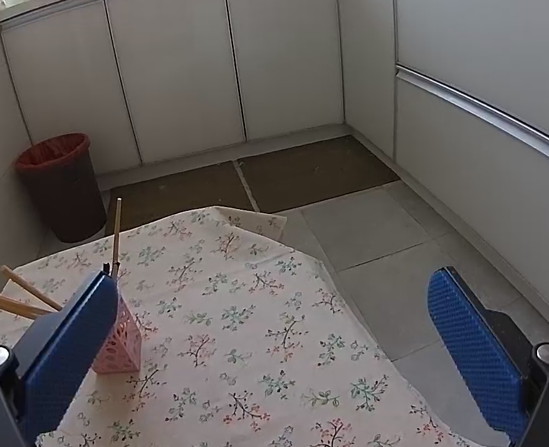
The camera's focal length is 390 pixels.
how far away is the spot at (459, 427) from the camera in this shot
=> 59 centimetres
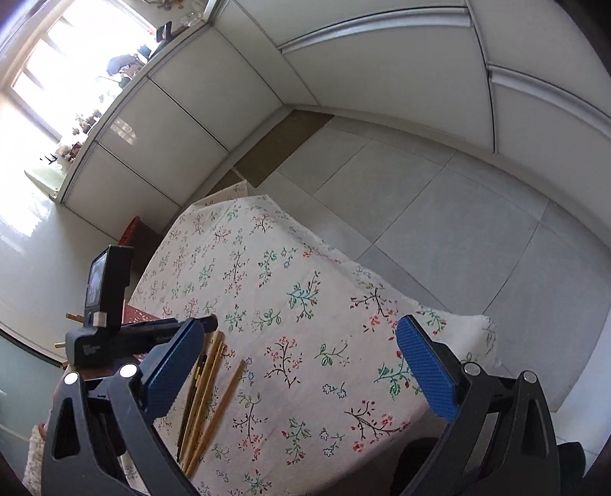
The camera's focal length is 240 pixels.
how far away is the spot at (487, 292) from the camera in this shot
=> 36 centimetres
